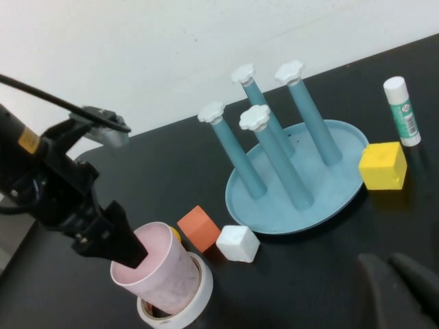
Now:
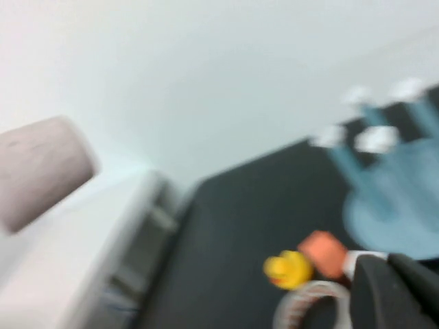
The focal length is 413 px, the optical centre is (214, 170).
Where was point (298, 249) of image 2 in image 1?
[177, 223]
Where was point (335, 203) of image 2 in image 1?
[217, 179]
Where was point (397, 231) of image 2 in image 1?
[268, 207]
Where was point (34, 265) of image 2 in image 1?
out of view
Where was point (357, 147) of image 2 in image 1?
[241, 125]
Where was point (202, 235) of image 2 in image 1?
hidden
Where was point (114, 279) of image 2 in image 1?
out of view
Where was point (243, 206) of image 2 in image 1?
[127, 179]
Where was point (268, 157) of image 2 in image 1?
[157, 129]
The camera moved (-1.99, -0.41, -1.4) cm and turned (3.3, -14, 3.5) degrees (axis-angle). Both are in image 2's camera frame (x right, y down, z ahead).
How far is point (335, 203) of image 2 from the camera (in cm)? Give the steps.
Match in image 1: (217, 179)
Lens distortion: small
Without the rotation = (217, 179) rotated by (-3.3, 14, -3.5) degrees = (322, 200)
Parallax in x = 322 − 335 = -13 px
Pixels from centre = 322 − 214 = 108 px
Depth = (focal length × move right − pixels from centre × move ahead) ÷ parallax = (413 × (-1.99) − 108 × (-1.4)) ÷ (-13) = (-821.87 − (-151.2)) ÷ (-13) = -670.67 ÷ (-13) = 51.6 cm
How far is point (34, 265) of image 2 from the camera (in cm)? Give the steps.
Match in image 1: out of view, so can't triangulate
Depth ≈ 114.3 cm
